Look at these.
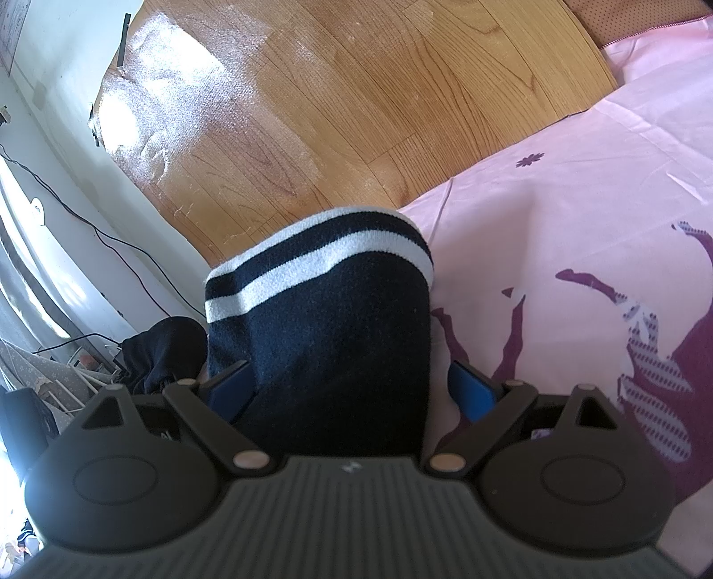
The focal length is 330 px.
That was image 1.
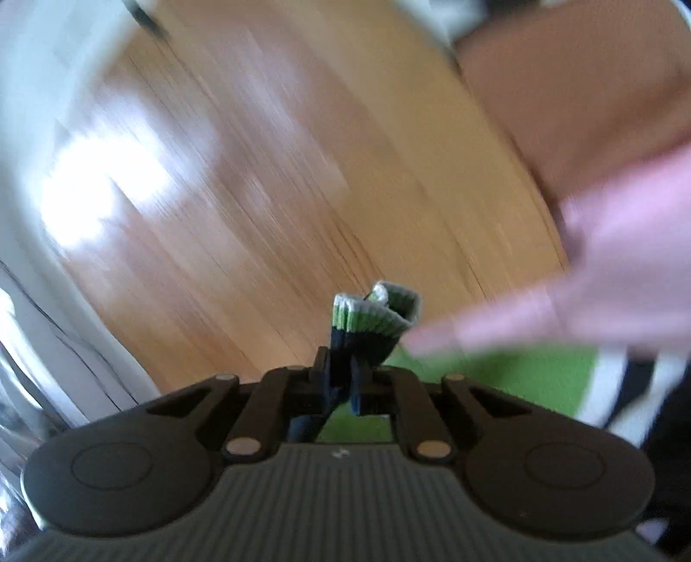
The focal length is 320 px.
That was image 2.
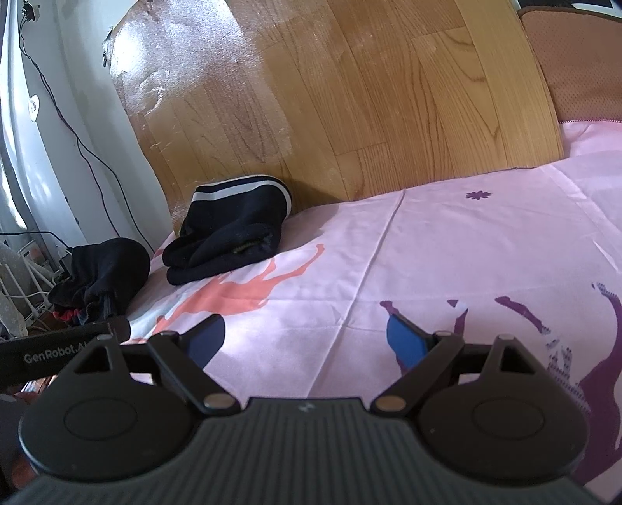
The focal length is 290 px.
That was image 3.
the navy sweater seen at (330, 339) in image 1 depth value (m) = 0.163
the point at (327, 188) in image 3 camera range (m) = 0.469
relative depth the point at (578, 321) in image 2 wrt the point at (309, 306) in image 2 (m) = -0.241
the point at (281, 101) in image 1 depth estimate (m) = 0.408
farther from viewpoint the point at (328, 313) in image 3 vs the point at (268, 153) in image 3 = point at (268, 153) in image 3
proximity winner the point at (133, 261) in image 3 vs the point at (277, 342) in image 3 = point at (277, 342) in image 3
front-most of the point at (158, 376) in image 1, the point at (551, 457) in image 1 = point at (551, 457) in image 1
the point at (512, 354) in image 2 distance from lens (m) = 0.210
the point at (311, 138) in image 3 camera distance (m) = 0.435
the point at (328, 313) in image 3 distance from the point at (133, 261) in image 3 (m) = 0.361
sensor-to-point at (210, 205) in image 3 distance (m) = 0.453
